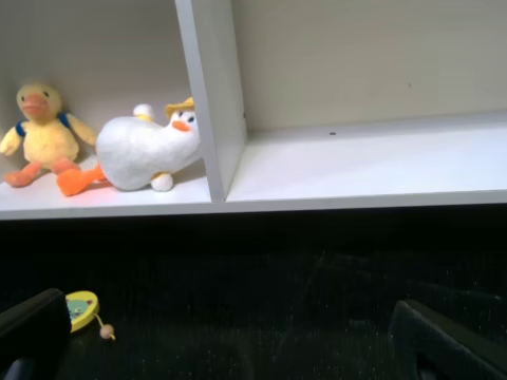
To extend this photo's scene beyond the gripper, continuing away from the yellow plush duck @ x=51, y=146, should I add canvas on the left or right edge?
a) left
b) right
b
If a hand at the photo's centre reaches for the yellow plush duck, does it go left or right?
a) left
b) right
a
